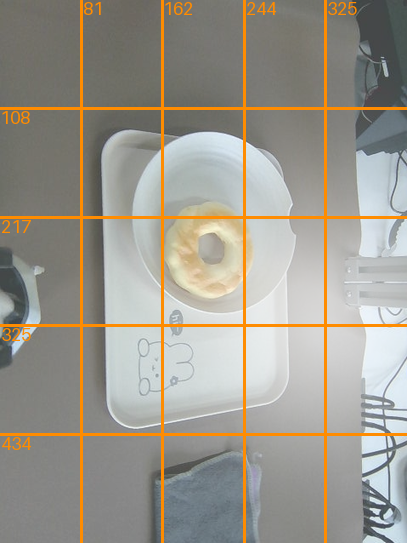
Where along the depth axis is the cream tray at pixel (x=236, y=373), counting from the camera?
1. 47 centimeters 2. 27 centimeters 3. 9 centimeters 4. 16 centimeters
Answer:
1
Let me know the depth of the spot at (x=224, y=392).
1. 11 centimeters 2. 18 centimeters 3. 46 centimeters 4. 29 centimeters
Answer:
3
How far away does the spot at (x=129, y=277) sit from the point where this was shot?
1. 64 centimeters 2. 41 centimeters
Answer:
2
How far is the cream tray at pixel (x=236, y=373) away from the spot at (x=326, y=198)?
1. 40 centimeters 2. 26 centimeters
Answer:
2
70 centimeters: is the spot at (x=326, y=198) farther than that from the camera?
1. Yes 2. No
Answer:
2
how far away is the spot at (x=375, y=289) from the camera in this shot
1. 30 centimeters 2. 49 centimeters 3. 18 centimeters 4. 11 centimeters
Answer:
2
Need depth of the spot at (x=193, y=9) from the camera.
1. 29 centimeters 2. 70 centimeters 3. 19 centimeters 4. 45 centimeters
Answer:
4
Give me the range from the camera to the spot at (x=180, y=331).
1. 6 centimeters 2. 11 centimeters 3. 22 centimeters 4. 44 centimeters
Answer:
4
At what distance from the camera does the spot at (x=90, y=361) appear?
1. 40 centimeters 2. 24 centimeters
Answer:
1
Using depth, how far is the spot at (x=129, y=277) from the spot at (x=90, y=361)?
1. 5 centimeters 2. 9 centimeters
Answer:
2
